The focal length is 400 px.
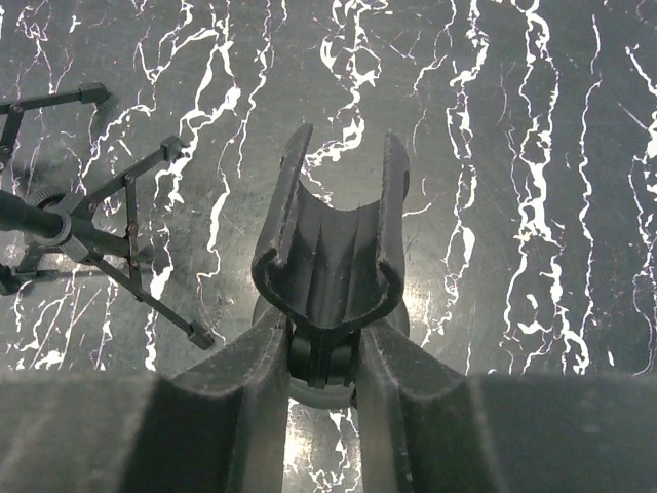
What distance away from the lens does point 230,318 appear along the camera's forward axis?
0.310 m

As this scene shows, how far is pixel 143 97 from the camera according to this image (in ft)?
1.111

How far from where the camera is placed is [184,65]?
0.342 m

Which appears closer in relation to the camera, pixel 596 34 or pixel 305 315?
pixel 305 315

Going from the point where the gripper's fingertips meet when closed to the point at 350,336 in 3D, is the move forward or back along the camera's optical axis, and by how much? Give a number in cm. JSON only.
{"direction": "back", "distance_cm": 3.4}

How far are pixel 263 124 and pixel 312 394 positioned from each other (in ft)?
0.711

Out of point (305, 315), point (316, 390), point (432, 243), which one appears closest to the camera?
point (305, 315)

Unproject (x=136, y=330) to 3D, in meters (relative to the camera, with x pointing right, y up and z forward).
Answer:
(-0.150, -0.062, 0.311)

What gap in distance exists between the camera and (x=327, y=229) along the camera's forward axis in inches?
4.74

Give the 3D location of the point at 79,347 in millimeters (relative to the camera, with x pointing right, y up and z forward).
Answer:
(-194, -75, 310)

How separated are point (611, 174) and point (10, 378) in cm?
38.6

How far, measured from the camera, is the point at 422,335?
0.995ft

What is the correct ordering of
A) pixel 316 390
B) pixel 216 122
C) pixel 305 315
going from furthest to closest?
pixel 216 122 > pixel 316 390 > pixel 305 315

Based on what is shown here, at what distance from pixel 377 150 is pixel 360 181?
29 millimetres

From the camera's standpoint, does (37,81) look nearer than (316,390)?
No

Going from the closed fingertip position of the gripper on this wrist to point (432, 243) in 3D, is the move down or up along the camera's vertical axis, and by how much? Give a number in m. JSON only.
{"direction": "up", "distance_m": 0.025}

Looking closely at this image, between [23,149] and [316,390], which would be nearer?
[316,390]

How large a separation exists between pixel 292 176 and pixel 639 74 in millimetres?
369

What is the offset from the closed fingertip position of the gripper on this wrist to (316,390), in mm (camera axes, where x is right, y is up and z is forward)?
(-8, -82, 144)

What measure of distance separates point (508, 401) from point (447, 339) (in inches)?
11.22

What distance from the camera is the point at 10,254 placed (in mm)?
322

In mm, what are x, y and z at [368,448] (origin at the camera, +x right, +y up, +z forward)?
(10, -49, 99)

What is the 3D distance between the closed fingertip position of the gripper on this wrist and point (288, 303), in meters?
0.049

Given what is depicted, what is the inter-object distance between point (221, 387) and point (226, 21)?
36.4 centimetres

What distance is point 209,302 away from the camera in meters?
0.312

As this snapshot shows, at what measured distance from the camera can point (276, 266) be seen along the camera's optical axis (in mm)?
98

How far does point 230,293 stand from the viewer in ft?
1.025
